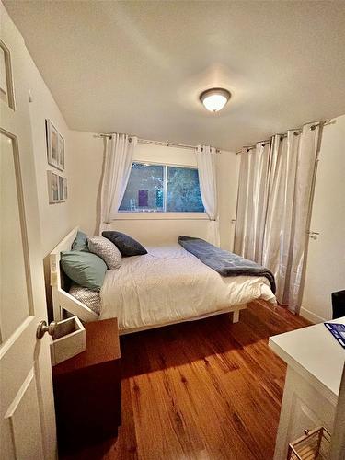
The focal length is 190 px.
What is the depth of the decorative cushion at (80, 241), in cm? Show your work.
Edge pixels: (78, 230), (78, 250)
Real span ≈ 23.0 cm
Span in pixels = 250 - 230 = 20 px
Distance from the camera = focal length × real span / span in pixels = 190 × 23.0 / 20 = 218.5 cm
